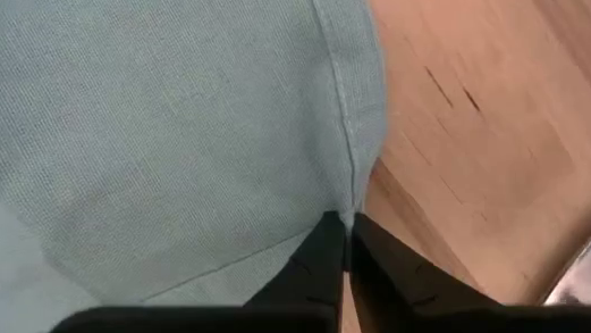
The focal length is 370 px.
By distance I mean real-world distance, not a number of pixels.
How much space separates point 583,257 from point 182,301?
0.118 meters

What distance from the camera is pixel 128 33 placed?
9.2cm

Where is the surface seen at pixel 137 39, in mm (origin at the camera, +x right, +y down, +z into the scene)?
(-39, -31, 92)

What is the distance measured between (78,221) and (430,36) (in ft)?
0.343

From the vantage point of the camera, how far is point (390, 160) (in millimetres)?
99

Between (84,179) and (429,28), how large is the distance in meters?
0.097

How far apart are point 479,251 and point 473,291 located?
0.163ft

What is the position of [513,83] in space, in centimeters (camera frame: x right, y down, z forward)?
(5.8, -2.2, 9.5)

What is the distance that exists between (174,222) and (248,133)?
0.105ft

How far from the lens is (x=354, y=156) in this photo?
0.320ft

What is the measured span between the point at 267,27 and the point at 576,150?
0.090 m

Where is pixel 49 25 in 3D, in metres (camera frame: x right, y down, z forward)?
(-0.060, -0.034, 0.091)

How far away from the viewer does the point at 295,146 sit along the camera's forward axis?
0.098 m

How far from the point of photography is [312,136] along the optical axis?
9.8cm

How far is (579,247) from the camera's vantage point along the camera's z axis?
0.105 metres

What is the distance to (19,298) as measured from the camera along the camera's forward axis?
10.7cm

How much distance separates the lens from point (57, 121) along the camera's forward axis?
96 mm

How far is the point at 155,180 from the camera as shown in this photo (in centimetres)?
9.9
